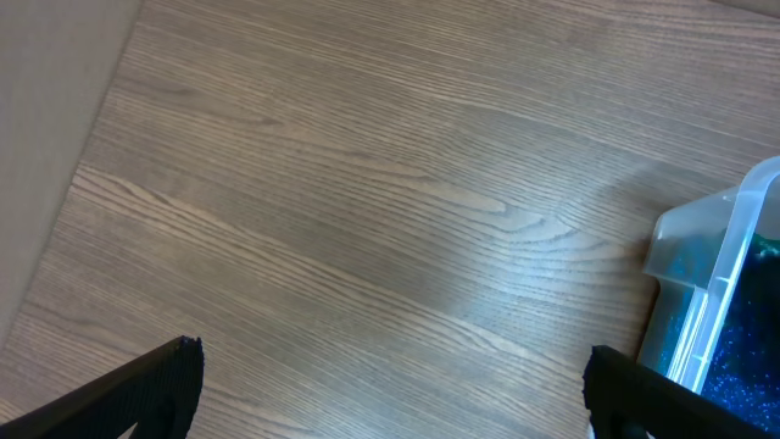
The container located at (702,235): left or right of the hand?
Easy: right.

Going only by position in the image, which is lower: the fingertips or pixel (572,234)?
The fingertips are lower in the image.

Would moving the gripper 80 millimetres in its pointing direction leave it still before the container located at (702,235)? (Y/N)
Y

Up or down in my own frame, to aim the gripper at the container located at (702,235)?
The gripper should go down.

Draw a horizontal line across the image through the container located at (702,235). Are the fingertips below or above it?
In the image, the fingertips are below the container located at (702,235).

